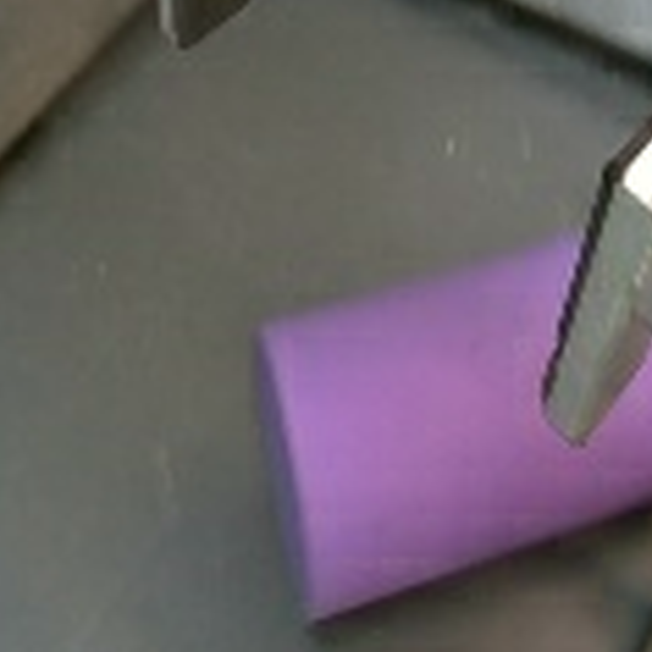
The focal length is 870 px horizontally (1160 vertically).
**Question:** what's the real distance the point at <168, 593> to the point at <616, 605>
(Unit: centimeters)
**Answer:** Approximately 10.5 cm

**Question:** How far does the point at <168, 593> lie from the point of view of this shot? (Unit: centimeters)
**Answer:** Approximately 20.1 cm

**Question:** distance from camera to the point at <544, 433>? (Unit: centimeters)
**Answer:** Approximately 17.6 cm

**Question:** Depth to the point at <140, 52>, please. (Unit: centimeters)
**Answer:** Approximately 29.3 cm

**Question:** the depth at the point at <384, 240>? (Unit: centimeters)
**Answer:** Approximately 25.6 cm

